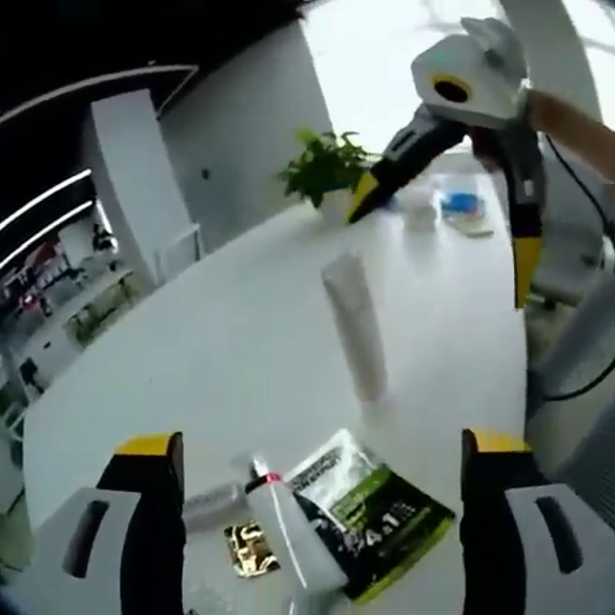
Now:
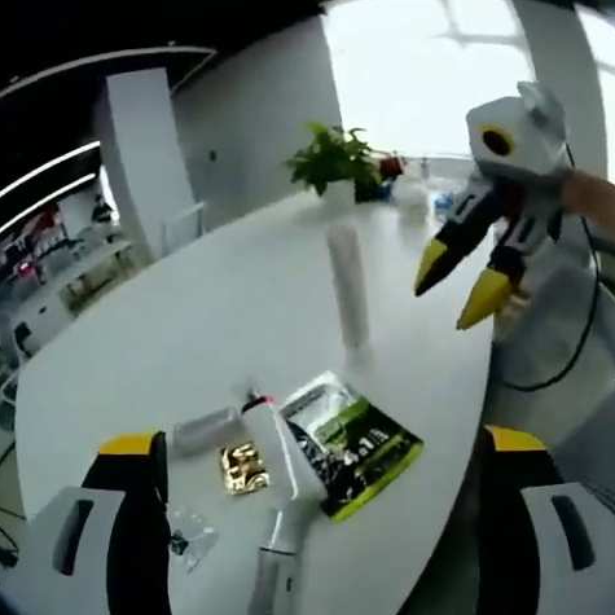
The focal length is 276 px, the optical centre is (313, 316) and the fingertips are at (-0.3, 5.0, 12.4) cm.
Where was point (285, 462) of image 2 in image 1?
[291, 557]
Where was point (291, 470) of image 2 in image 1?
[298, 566]
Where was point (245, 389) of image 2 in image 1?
[246, 464]
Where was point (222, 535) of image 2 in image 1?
[238, 614]
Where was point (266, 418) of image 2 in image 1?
[269, 500]
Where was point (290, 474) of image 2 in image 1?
[297, 570]
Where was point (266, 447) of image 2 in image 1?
[273, 532]
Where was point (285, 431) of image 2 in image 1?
[292, 515]
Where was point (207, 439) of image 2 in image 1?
[214, 516]
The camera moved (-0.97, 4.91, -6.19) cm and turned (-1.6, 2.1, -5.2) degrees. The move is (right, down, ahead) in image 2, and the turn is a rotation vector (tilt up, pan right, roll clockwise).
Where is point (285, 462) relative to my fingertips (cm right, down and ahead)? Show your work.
Same point in image 1: (291, 557)
Lens distortion: too large to triangulate
Depth ≈ 21.9 cm
Right of the camera ≈ -2.5 cm
Down from the camera ≈ 12.9 cm
From the fingertips = (right, down, depth) - fingertips = (-2.5, 12.9, 21.9) - (-0.3, 5.0, 12.4) = (-2.2, 7.9, 9.5) cm
Between the fingers? no
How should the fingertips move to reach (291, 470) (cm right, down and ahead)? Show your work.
Same point in image 1: (298, 566)
Lens distortion: too large to triangulate
Depth ≈ 21.1 cm
Right of the camera ≈ -1.8 cm
Down from the camera ≈ 13.3 cm
From the fingertips = (right, down, depth) - fingertips = (-1.8, 13.3, 21.1) - (-0.3, 5.0, 12.4) = (-1.5, 8.3, 8.7) cm
Between the fingers? no
